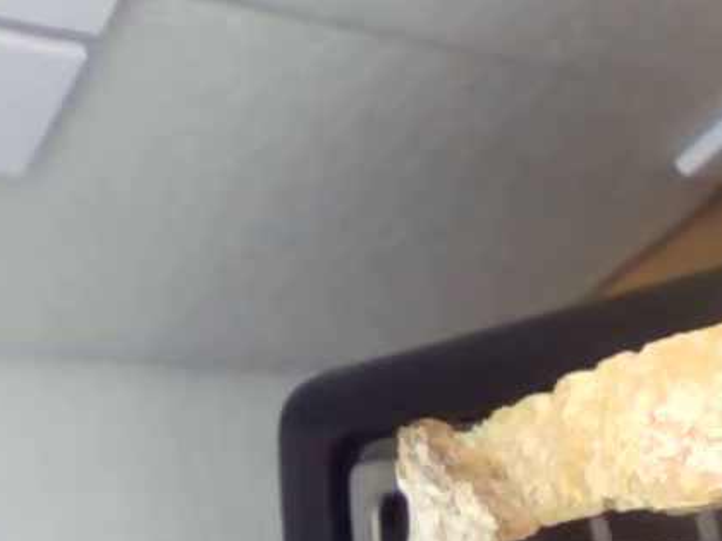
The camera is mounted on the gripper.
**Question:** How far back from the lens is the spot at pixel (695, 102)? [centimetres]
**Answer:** about 66.3 cm

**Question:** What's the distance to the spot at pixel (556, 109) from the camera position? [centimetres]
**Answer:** about 63.8 cm

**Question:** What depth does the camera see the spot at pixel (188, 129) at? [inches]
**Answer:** about 22.4 in

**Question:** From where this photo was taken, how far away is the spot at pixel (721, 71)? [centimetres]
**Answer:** about 65.0 cm

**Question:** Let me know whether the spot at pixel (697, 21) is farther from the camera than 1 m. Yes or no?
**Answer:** no

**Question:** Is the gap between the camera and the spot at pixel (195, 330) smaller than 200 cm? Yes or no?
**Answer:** yes

